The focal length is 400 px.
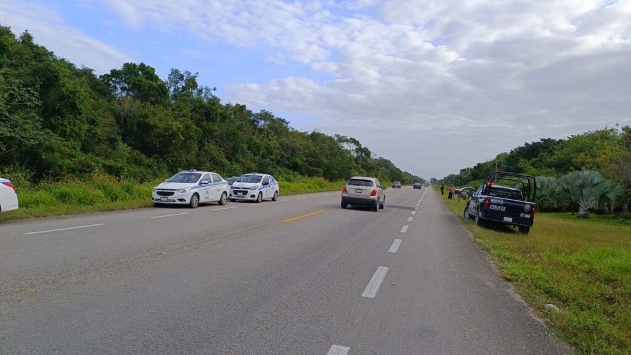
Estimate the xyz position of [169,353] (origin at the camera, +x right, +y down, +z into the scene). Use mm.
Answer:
(-1282, 1541, 3529)

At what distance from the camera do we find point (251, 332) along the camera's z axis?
4059 mm

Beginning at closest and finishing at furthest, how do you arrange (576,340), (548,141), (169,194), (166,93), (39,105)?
(576,340) < (169,194) < (39,105) < (166,93) < (548,141)

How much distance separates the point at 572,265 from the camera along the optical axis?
27.3 ft

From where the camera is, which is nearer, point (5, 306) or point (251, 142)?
point (5, 306)

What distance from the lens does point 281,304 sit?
4992 millimetres

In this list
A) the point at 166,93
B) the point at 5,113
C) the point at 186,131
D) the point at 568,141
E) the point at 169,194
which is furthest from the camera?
the point at 568,141

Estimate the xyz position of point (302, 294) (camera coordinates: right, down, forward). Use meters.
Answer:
(-0.17, 1.58, 5.42)

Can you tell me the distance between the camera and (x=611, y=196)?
23859 mm

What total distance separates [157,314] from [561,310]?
16.7 ft

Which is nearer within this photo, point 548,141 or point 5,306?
point 5,306

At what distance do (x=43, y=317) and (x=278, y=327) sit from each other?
242 cm

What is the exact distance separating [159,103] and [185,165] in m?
9.57

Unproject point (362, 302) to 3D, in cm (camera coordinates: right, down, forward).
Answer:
(61, 163, 527)

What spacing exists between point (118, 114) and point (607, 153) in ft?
145

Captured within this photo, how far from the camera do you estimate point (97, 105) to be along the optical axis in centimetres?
3575

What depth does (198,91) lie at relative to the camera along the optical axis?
48875mm

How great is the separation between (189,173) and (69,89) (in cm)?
1564

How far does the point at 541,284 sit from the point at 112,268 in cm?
688

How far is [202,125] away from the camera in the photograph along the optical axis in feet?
139

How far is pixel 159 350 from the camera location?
140 inches

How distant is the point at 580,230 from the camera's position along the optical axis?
17844 mm
